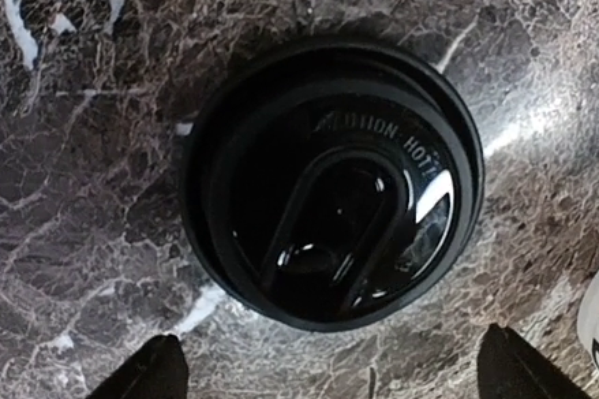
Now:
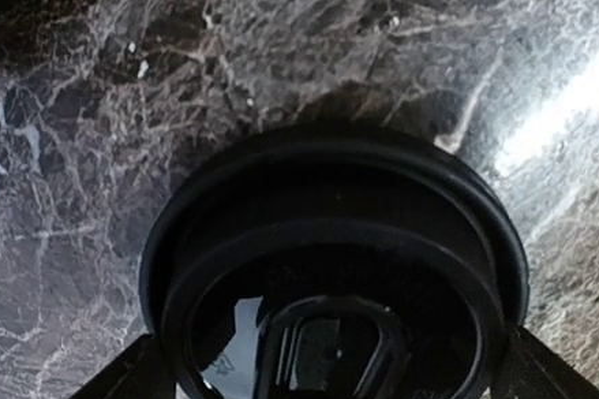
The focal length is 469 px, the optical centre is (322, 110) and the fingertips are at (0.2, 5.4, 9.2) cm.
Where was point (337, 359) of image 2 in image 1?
[338, 217]
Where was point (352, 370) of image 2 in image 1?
[356, 225]
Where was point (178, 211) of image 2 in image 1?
[241, 80]
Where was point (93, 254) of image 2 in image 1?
[134, 116]
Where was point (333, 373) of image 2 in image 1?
[334, 232]
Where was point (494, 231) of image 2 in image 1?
[461, 133]
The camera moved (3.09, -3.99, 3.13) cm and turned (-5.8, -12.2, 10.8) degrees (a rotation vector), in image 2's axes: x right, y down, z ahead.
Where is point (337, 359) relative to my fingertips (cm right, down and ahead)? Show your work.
Same point in image 1: (338, 217)
Lens distortion: too large to triangulate
Estimated depth ≈ 8.2 cm
Right of the camera ≈ 0.3 cm
Down from the camera ≈ 4.8 cm
From the fingertips = (right, down, depth) - fingertips = (0.3, 4.8, 8.2) - (0.2, 5.4, 9.2) = (0.1, -0.6, -1.0) cm
If I closed now, would that point be between the fingertips? maybe
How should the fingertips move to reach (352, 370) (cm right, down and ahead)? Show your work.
Same point in image 1: (356, 225)
Lens distortion: too large to triangulate
Estimated depth ≈ 8.2 cm
Right of the camera ≈ 0.6 cm
Down from the camera ≈ 5.1 cm
From the fingertips = (right, down, depth) - fingertips = (0.6, 5.1, 8.2) - (0.2, 5.4, 9.2) = (0.4, -0.3, -1.0) cm
If I closed now, would that point be between the fingertips? yes
